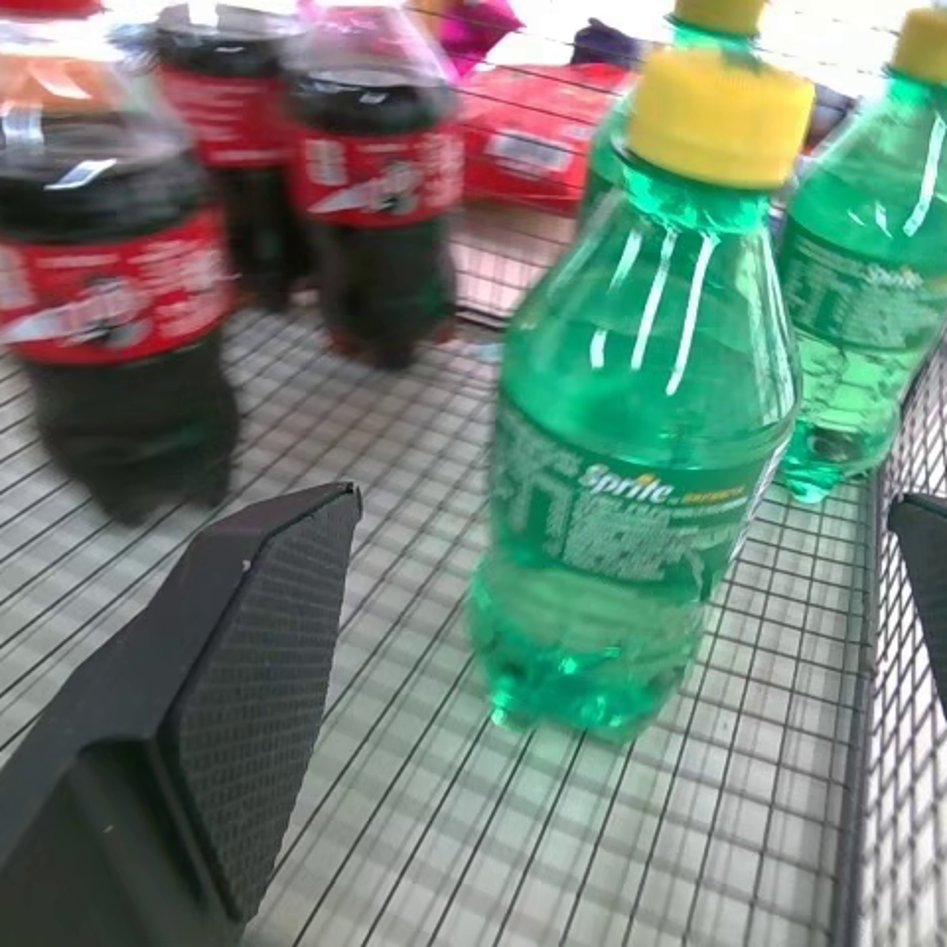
The width across the bottle works out to 5.9 cm.
The distance from the camera to the bottle is 14.4 cm.
